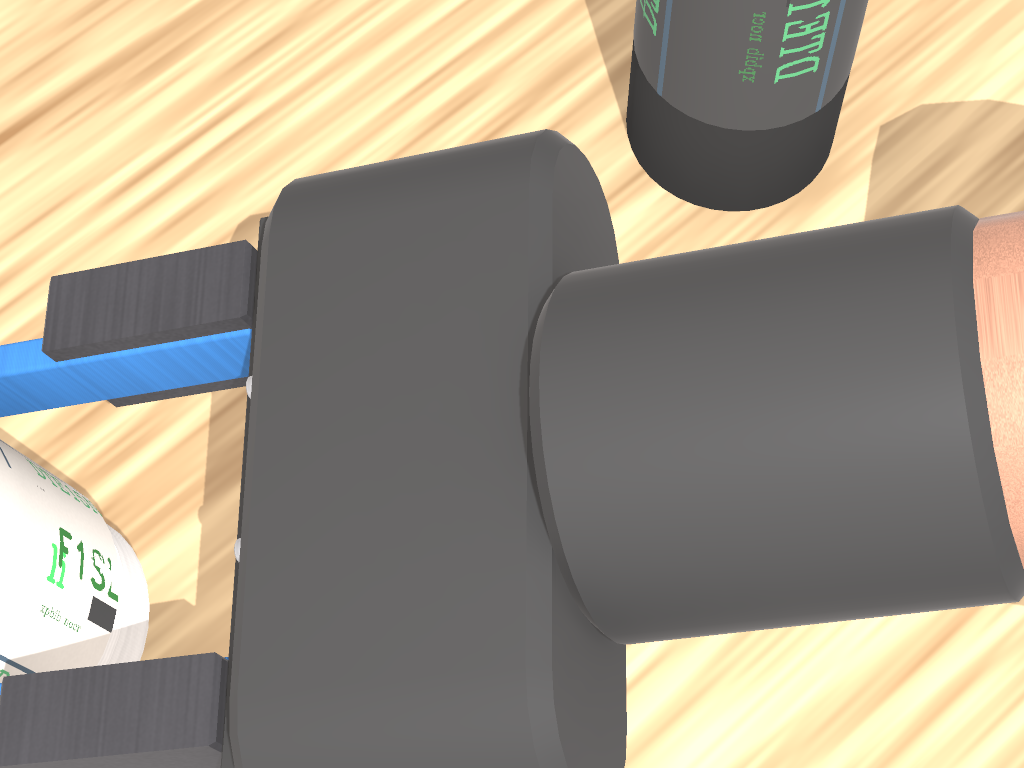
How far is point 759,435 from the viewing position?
0.343 metres

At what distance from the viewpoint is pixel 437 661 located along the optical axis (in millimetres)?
357

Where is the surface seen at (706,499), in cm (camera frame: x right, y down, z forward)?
(3.3, 2.0, 34.8)

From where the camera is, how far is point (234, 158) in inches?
23.14

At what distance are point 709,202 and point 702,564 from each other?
0.240 m

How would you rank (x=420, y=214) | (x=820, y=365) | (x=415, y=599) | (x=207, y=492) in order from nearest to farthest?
(x=820, y=365) → (x=415, y=599) → (x=420, y=214) → (x=207, y=492)

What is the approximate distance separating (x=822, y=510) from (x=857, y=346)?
0.092ft

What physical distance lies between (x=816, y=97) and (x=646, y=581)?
0.721ft

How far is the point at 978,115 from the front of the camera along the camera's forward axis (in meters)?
0.595

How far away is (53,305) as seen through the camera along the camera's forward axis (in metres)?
0.435

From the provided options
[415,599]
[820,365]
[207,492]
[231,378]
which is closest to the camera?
[820,365]

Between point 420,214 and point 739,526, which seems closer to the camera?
point 739,526

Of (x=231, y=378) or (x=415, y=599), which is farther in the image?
(x=231, y=378)

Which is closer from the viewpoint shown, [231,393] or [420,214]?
[420,214]

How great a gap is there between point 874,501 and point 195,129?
0.309 meters

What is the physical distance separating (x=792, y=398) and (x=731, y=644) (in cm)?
18.9

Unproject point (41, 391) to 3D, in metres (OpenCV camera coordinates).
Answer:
(-0.102, 0.002, 0.447)

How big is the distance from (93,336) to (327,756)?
4.50 inches

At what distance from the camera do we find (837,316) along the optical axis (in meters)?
0.344

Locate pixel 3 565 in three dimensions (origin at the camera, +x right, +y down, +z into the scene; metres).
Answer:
(-0.105, 0.038, 0.425)

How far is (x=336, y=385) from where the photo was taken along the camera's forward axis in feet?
1.276

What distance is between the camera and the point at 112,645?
1.533 ft

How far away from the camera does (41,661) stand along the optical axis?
0.443 m
